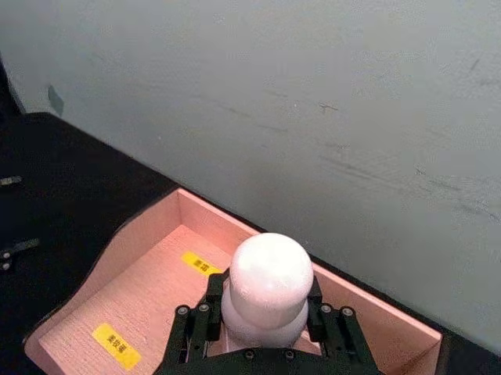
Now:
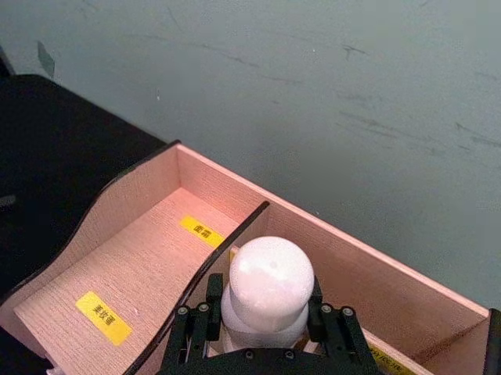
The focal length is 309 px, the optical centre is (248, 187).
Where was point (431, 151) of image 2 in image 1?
[399, 191]
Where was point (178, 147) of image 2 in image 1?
[179, 191]
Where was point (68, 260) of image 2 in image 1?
[84, 295]
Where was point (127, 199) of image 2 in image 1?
[136, 239]
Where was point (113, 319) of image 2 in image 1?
[124, 347]
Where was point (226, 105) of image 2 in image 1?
[221, 147]
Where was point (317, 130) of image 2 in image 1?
[302, 170]
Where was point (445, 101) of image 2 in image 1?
[406, 152]
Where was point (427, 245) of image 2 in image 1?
[403, 272]
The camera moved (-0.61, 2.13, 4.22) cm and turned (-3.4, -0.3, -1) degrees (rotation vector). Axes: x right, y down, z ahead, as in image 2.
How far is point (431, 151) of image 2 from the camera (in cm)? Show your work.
In image 1: (399, 191)
Lens distortion: small
Without the rotation = (399, 191) rotated by (3.4, 0.3, 1) degrees = (401, 175)
Disparity in x = 401 - 431 = -30 px
Pixels from centre = 401 - 248 = 153 px
Depth = (focal length * move right - pixels from centre * move ahead) / disparity = (309 * (-0.61) - 153 * 4.22) / (-30) = (-188.49 - 645.66) / (-30) = -834.15 / (-30) = 27.8 cm
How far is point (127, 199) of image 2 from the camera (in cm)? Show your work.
In image 1: (136, 239)
Lens distortion: small
Without the rotation = (136, 239) rotated by (3.4, 0.3, 1) degrees = (138, 218)
Disparity in y = 218 - 199 = 19 px
Pixels from centre = 218 - 187 = 31 px
Depth = (focal length * move down - pixels from centre * move ahead) / disparity = (309 * 2.13 - 31 * 4.22) / 19 = (658.17 - 130.82) / 19 = 527.35 / 19 = 27.8 cm
